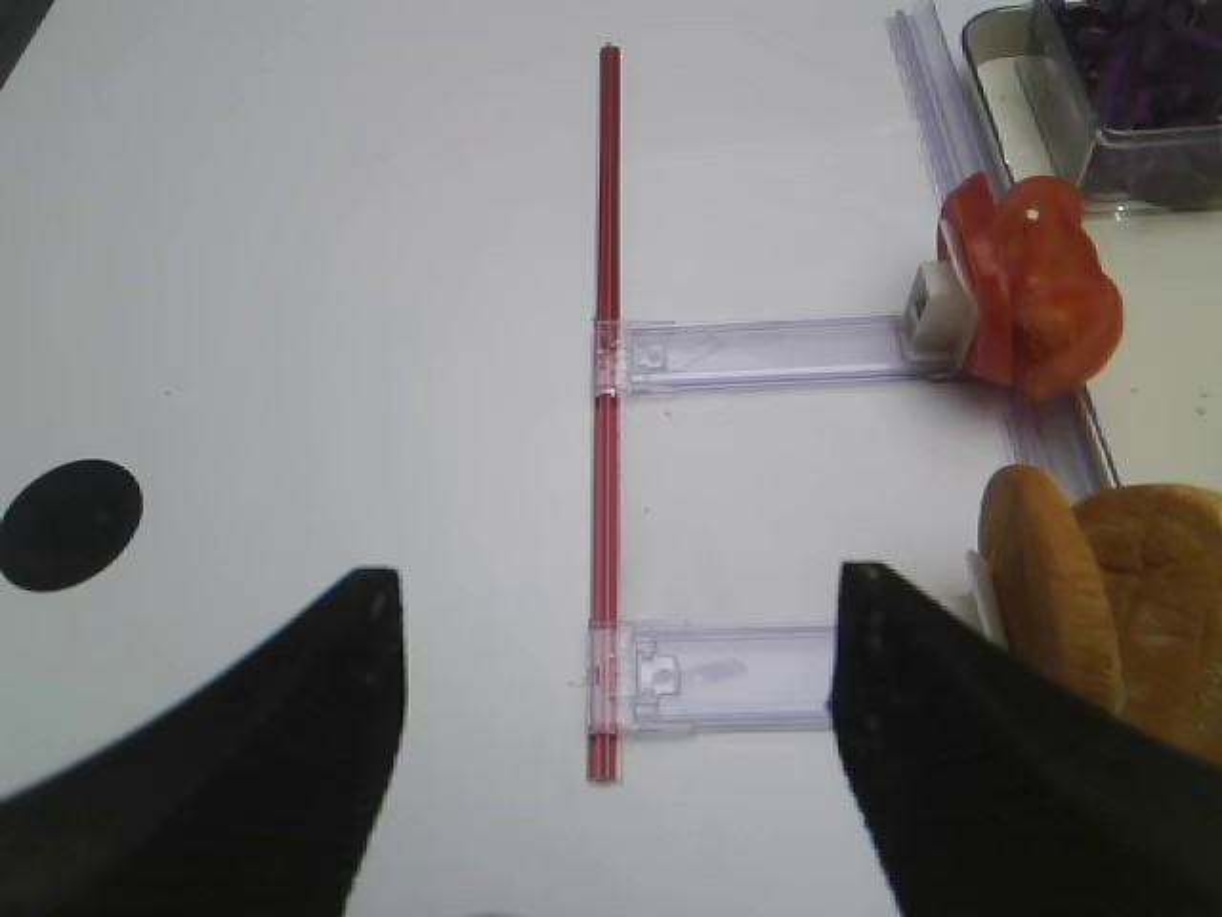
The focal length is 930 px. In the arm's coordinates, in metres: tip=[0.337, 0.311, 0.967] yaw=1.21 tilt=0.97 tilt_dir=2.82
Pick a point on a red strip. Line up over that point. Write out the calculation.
Red strip: pixel (604, 600)
Spot straight below the gripper: (653, 877)
Offset right in the image ~ -0.016 m
Offset up in the image ~ 0.093 m
Image right, in the arm's axes = (cos(yaw), sin(yaw)) = (cos(1.21), sin(1.21)) = (0.353, 0.936)
Image up, in the arm's axes = (-sin(yaw), cos(yaw)) = (-0.936, 0.353)
Move = offset right * image right + offset up * image up = -0.016 * (0.353, 0.936) + 0.093 * (-0.936, 0.353) = (-0.093, 0.018) m
New position = tip + move = (0.337, 0.311) + (-0.093, 0.018) = (0.244, 0.329) m
Distance to move = sqrt((-0.093)**2 + 0.018**2) = 0.095 m
Lined up already (within 0.02 m)? 0.095 >= 0.02, so no
